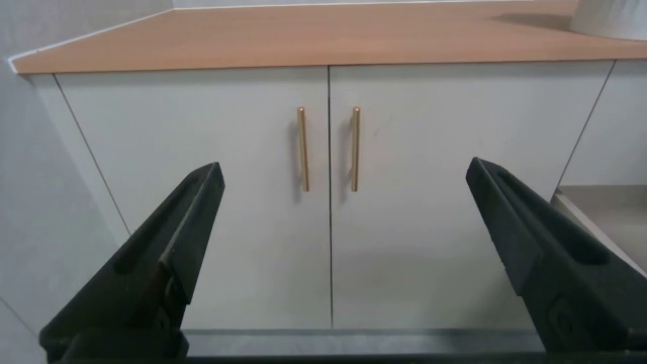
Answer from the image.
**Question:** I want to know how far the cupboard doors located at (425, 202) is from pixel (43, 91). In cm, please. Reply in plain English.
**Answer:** The distance separating the cupboard doors located at (425, 202) and pixel (43, 91) is roughly 66.8 cm.

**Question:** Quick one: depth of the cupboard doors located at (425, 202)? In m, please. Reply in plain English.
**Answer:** From the lens, the cupboard doors located at (425, 202) is about 0.626 m away.

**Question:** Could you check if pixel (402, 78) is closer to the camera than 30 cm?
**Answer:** no

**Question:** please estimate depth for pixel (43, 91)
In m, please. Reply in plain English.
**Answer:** Seen from the camera, pixel (43, 91) lies at a depth of 0.504 m.

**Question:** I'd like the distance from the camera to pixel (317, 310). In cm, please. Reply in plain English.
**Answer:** The depth of pixel (317, 310) is 83.1 cm.

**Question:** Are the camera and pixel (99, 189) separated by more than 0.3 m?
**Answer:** yes

